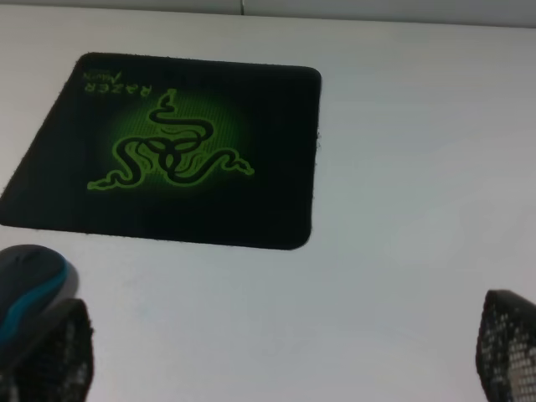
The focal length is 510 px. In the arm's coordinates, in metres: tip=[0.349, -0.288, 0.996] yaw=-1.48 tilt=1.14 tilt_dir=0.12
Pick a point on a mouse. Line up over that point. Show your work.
Mouse: at (29, 280)
Going straight down, the gripper lands: below the picture
Offset right in the picture: about -0.182 m
Offset up in the picture: about 0.154 m
Picture right, in the arm's axes = (cos(yaw), sin(yaw)) = (cos(-1.48), sin(-1.48)) = (0.091, -0.996)
Picture up, in the arm's axes = (-sin(yaw), cos(yaw)) = (0.996, 0.091)
Move = offset right * picture right + offset up * picture up = -0.182 * (0.091, -0.996) + 0.154 * (0.996, 0.091) = (0.137, 0.195) m
Goal = tip + move = (0.349, -0.288) + (0.137, 0.195) = (0.486, -0.093) m
Distance to move = sqrt(0.137^2 + 0.195^2) = 0.238 m
Lined up before moving (within 0.02 m)? 0.238 >= 0.02, so no
